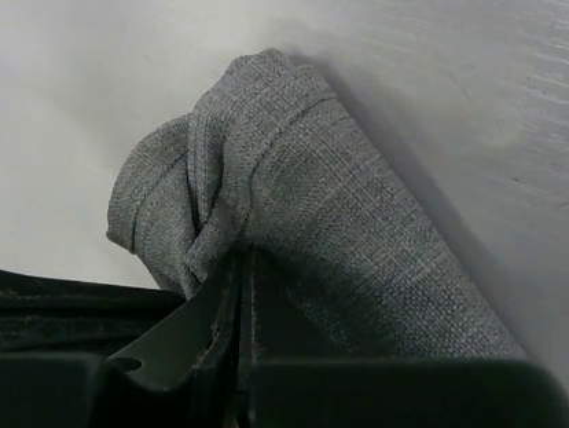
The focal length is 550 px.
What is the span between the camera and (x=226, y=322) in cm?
9.3

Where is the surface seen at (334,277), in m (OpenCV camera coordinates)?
(0.011, 0.014, 0.122)

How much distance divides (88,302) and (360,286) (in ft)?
0.20

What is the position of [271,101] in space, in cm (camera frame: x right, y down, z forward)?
(-0.3, -2.6, 12.2)

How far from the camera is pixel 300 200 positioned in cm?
12.2

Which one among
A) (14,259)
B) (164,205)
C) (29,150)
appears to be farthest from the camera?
(14,259)

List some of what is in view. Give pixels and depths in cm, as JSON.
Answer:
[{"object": "napkin", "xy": [297, 187], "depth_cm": 12.1}]

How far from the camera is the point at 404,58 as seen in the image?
11.7 centimetres

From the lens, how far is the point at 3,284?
119 millimetres

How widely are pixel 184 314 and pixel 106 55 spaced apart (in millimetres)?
147

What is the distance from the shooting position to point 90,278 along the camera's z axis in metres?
0.29

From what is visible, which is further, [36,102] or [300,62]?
[36,102]

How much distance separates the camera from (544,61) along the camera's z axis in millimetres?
98

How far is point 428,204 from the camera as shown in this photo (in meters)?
0.12

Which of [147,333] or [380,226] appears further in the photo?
[380,226]

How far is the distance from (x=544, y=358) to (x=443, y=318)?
2.4cm

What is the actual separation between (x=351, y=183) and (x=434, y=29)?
3.6 centimetres

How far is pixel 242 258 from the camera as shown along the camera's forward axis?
0.446 feet
